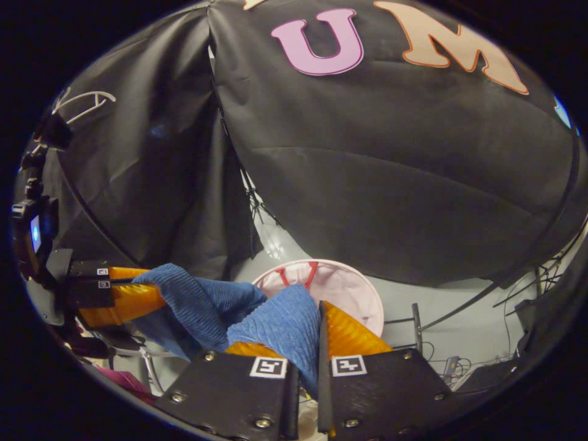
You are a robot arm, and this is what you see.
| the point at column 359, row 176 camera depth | 530 millimeters |
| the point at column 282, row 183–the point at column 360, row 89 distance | 466 millimeters |
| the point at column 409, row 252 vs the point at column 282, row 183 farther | The point at column 282, row 183 |
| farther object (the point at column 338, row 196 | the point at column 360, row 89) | The point at column 338, row 196 |
